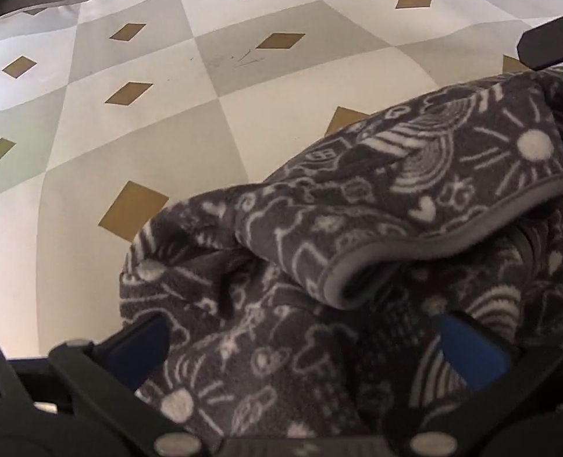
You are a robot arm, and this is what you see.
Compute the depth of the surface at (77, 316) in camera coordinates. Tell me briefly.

Maybe 10.2 inches.

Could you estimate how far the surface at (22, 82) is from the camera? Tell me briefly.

Around 19.7 inches.

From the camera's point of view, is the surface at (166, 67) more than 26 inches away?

No.

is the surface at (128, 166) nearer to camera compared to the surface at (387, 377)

No.

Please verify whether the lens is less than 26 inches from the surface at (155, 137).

Yes.

